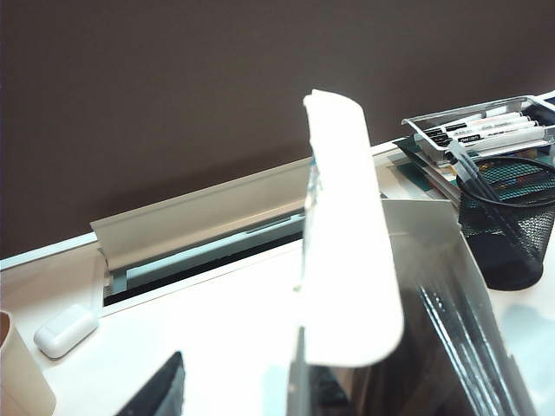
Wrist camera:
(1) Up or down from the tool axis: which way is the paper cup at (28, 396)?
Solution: Down.
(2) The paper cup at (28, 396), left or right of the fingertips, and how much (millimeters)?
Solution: 198 mm left.
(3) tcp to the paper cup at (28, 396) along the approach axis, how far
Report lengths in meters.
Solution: About 0.136 m.
